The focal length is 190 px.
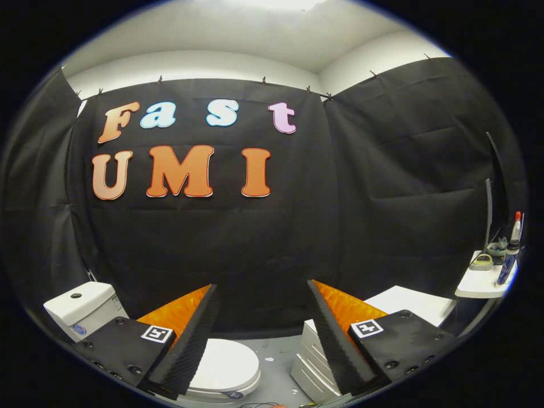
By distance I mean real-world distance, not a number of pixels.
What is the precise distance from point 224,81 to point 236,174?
3.198 ft

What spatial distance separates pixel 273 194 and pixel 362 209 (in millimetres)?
598

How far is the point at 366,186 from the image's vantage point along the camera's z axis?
110.8 centimetres

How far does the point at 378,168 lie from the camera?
102.7 cm

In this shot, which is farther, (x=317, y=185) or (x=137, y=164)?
(x=317, y=185)

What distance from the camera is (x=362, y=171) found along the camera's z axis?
1.131 meters

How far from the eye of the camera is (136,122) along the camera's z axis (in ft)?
2.988

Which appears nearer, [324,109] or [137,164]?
[137,164]

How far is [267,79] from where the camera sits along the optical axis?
144.8 cm

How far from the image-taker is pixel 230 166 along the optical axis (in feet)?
3.581

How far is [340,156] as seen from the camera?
1.318m

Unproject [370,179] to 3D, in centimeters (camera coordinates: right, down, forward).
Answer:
(63.9, -18.4, 108.0)

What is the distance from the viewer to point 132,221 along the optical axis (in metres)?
0.861

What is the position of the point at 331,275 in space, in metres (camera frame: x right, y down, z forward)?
(0.444, 0.592, 1.214)

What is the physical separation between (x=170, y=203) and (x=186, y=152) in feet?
1.204

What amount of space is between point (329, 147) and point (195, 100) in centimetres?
109.2

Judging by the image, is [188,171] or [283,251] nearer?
[188,171]
